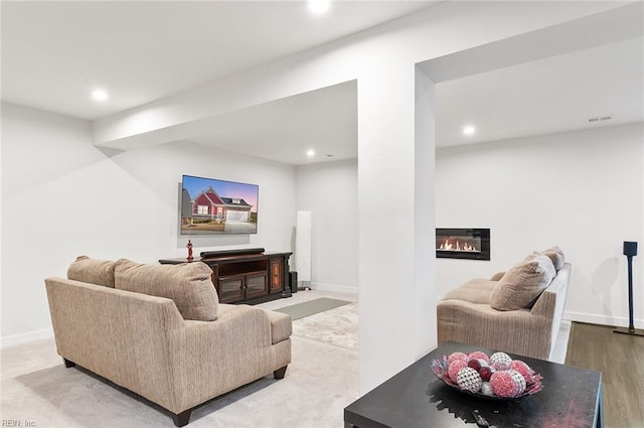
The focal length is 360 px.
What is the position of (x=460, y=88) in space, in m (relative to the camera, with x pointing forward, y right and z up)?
(3.32, 1.27, 1.16)

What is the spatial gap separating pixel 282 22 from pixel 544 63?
2078 mm

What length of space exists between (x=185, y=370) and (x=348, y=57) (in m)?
2.22

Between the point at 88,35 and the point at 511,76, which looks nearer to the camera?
the point at 88,35

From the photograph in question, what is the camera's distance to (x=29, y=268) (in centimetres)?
391

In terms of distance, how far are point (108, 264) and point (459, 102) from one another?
11.7ft

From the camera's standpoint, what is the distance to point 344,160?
6809 millimetres

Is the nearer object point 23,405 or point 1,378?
point 23,405

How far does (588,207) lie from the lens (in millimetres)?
4668

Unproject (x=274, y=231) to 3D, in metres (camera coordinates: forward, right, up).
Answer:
(6.92, -0.92, -0.33)

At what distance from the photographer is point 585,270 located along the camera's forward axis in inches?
183

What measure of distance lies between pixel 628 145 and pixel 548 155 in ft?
2.74

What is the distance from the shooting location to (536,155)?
5.02 metres

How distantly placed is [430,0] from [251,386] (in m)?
2.87

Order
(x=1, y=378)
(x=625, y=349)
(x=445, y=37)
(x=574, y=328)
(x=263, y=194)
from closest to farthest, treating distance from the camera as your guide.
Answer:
(x=445, y=37) < (x=1, y=378) < (x=625, y=349) < (x=574, y=328) < (x=263, y=194)

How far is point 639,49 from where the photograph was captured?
2590mm

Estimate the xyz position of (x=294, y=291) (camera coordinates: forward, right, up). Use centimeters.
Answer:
(671, -51, -144)

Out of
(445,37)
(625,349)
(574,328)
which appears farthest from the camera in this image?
(574,328)

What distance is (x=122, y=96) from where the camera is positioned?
140 inches

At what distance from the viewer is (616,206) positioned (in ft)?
14.8

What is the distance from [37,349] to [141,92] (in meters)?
2.76

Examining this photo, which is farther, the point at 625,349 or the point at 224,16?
the point at 625,349

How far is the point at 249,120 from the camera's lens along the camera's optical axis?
10.8 feet
